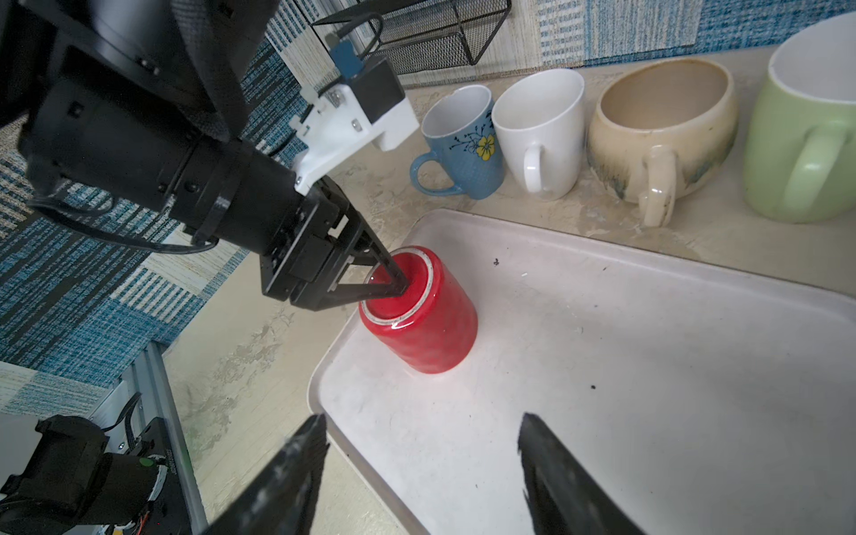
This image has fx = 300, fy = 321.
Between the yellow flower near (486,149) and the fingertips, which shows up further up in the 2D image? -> The yellow flower near (486,149).
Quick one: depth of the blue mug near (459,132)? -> 0.311 m.
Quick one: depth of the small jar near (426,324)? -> 0.235 m.
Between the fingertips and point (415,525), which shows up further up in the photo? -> The fingertips.
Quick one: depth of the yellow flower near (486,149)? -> 0.331 m.
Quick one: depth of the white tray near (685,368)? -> 0.209 m.
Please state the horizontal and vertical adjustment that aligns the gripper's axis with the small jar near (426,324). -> 0.001 m to the right and 0.056 m down.
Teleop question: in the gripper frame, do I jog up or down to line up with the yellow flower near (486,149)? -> Up.
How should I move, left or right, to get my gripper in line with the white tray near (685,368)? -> Right.
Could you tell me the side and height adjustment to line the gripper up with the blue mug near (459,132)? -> 0.035 m to the right and 0.063 m up.
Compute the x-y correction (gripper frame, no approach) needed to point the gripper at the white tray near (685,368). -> 0.182 m to the right and 0.066 m down.
